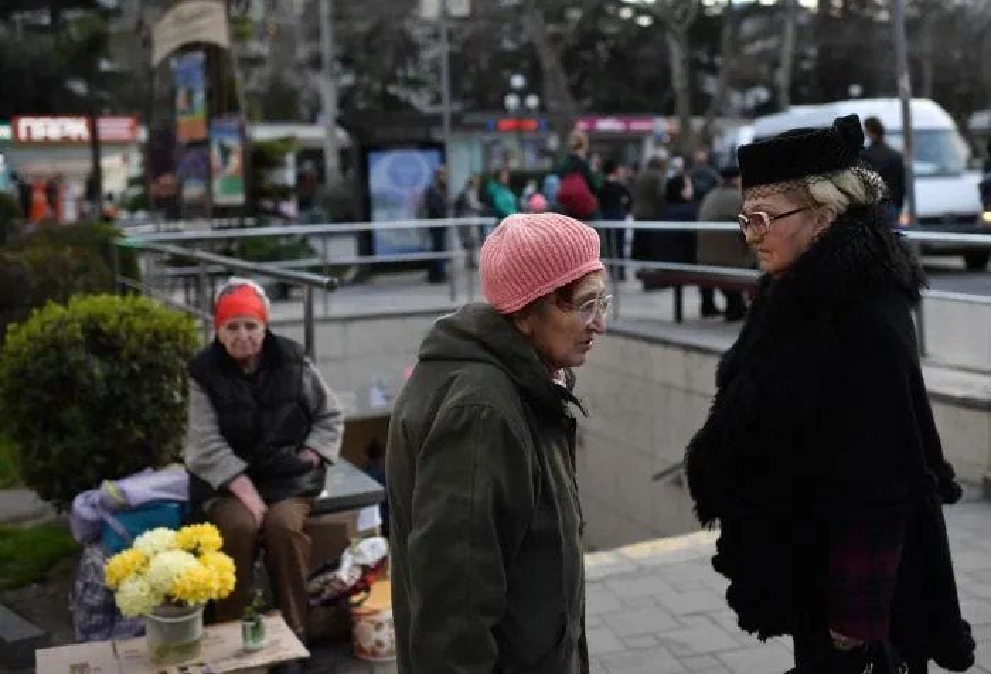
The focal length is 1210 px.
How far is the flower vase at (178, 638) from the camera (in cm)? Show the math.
Endpoints: (172, 605), (172, 664)
Real size ≈ 21.2 cm
Size in the image = 664 - 605 = 59 px
Depth = focal length × real size / size in the image = 1210 × 21.2 / 59 = 434.8 cm
